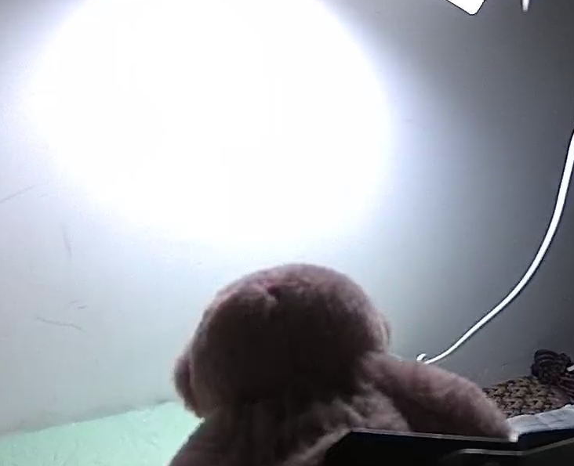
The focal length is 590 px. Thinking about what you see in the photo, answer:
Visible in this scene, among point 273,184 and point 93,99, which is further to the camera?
point 273,184

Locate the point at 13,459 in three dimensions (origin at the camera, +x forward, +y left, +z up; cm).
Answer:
(55.9, 30.9, -23.1)

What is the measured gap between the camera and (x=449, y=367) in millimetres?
993

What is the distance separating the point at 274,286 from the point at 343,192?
25.40 inches

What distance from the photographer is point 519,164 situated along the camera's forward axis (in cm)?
96.0

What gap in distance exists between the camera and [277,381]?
13.9cm

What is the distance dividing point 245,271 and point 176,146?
0.609 ft

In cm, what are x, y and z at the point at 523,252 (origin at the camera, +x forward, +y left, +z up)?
(102.6, -43.7, -2.6)

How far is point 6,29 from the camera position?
0.522 meters

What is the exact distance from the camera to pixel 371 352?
0.150m

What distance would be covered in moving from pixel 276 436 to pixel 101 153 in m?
0.536

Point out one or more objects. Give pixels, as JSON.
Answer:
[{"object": "white cord", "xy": [573, 148]}]

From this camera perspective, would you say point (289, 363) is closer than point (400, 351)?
Yes

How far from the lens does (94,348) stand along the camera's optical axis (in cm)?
64.9

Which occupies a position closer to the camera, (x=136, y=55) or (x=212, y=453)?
(x=212, y=453)

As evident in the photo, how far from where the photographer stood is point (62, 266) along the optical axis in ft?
2.007

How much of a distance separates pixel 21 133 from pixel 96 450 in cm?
35.1

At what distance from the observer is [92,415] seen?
66.2 centimetres
